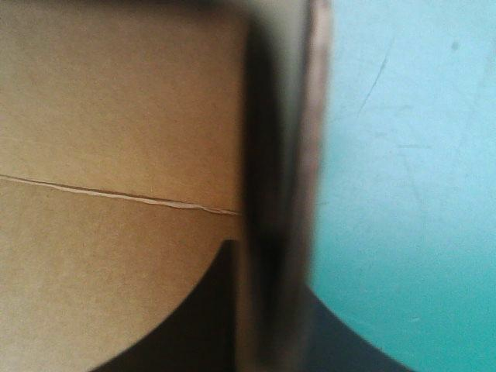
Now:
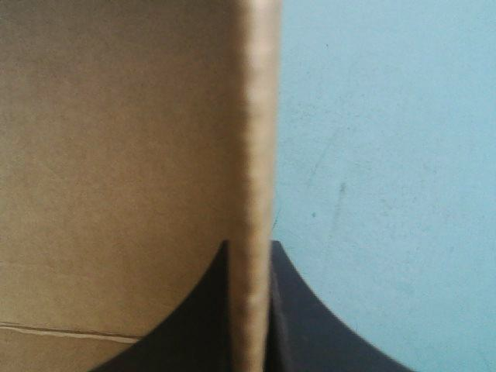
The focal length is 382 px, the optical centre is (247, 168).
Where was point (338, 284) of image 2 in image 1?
[484, 163]
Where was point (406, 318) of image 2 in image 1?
out of view
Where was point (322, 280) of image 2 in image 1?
[457, 157]
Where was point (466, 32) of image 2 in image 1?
out of view
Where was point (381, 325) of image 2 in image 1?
out of view
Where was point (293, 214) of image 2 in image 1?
[416, 47]
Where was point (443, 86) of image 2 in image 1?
out of view
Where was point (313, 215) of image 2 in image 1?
[453, 46]
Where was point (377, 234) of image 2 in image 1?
out of view
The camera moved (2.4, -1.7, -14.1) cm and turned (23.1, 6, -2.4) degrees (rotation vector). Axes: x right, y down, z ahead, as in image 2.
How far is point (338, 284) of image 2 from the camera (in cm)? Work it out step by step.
Same point in image 1: (484, 163)
Lens distortion: small
With the camera's turn undone = (484, 163) rotated by (-23.1, -6, 2.4) degrees = (445, 330)
Shift in x = 445 − 338 = 107 px
Pixels from centre = 445 − 247 = 198 px
Depth = (focal length × move right − pixels from centre × move ahead) ÷ shift = (382 × 2.4 − 198 × (-14.1)) ÷ 107 = (916.8 − (-2791.8)) ÷ 107 = 3708.6 ÷ 107 = 34.7 cm
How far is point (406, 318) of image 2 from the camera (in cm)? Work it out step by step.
Same point in image 1: out of view, so can't triangulate
Depth by eye ≈ 34.4 cm
